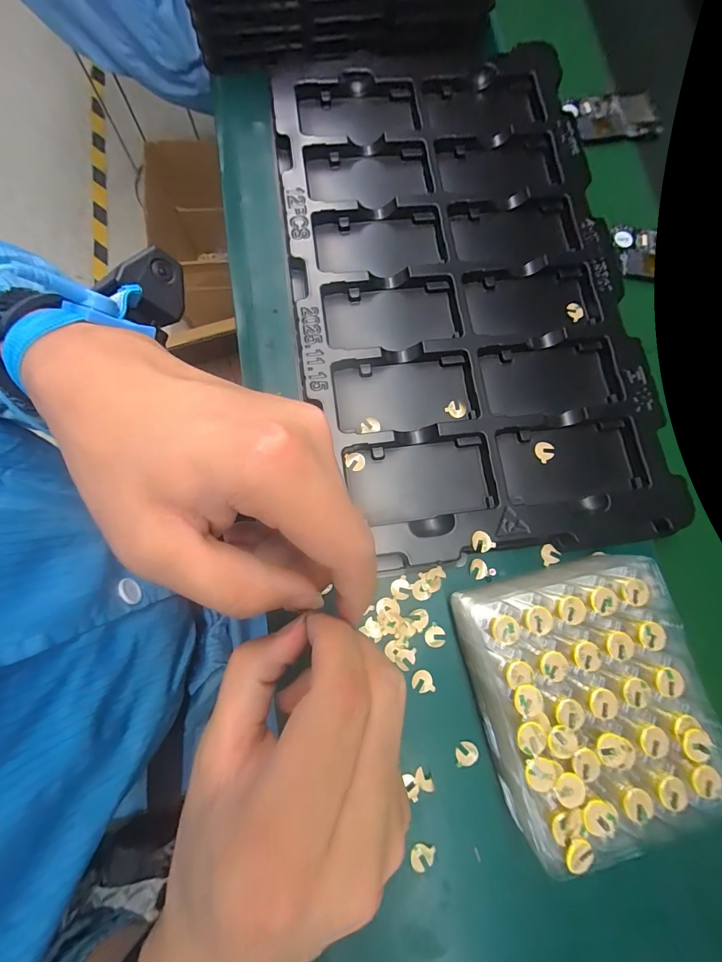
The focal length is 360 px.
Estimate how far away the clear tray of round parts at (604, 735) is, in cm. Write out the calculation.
Endpoints: (554, 564), (639, 854)
Real size ~ 23.1 cm
Apparent size = sqrt((639 - 554)**2 + (854 - 564)**2) = 302 px
Distance from the camera = focal length * real size / apparent size = 360 * 23.1 / 302 = 27.5 cm
